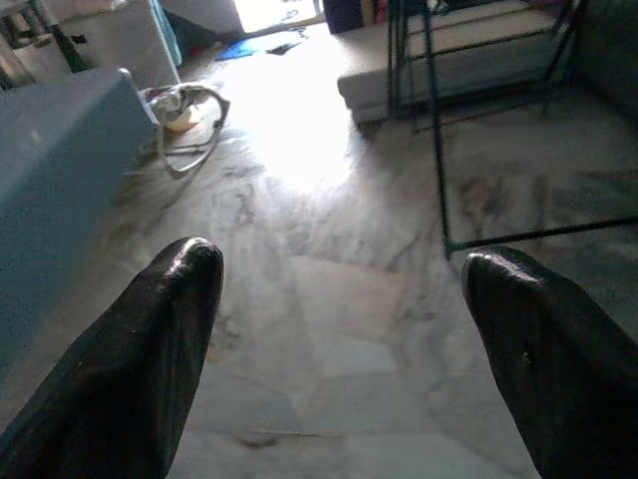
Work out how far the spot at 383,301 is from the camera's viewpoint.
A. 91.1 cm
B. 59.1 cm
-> A
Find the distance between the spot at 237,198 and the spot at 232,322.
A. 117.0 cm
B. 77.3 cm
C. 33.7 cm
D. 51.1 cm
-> D
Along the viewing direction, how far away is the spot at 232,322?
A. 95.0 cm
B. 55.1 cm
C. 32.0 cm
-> A
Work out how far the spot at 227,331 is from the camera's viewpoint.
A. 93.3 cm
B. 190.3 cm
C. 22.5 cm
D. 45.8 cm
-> A
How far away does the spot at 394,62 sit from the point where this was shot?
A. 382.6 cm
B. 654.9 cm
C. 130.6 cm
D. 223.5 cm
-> C
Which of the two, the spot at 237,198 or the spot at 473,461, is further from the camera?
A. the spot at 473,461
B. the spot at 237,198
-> B
